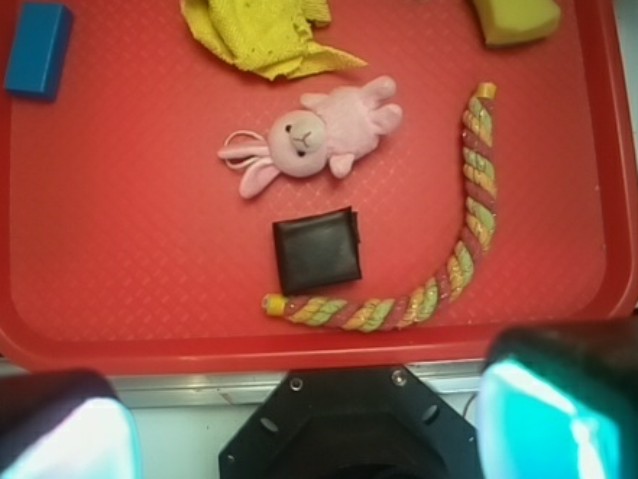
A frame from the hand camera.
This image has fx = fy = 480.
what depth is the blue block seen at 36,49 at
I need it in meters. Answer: 0.273 meters
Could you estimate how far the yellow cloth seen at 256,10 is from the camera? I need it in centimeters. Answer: 26.9 centimeters
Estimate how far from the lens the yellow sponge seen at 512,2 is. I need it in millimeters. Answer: 270 millimeters
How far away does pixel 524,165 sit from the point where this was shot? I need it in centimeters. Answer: 28.5 centimeters
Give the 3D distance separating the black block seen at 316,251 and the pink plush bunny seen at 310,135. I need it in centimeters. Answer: 6.3 centimeters
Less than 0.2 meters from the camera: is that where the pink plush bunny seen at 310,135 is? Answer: no
